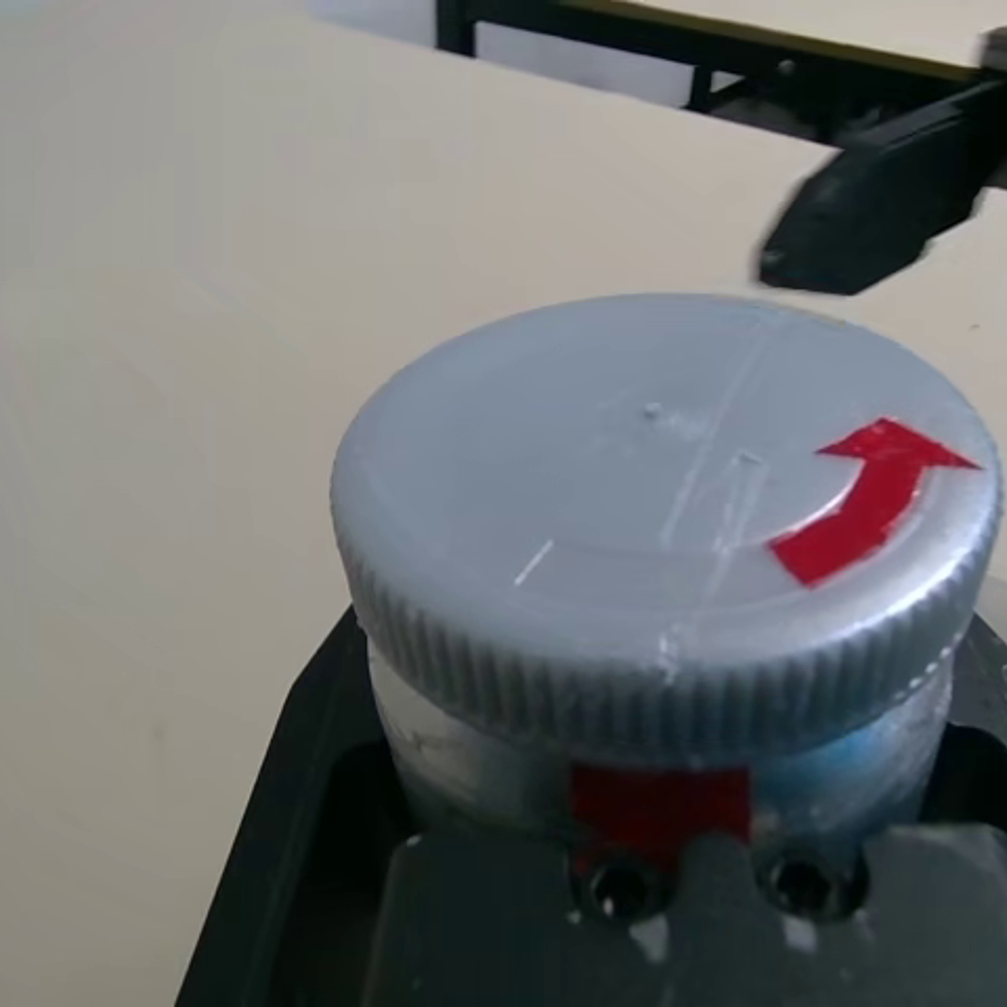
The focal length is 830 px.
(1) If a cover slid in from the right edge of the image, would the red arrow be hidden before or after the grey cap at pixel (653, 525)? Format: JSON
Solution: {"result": "before"}
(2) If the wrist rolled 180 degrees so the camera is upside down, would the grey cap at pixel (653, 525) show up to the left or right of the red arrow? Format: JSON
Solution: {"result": "right"}
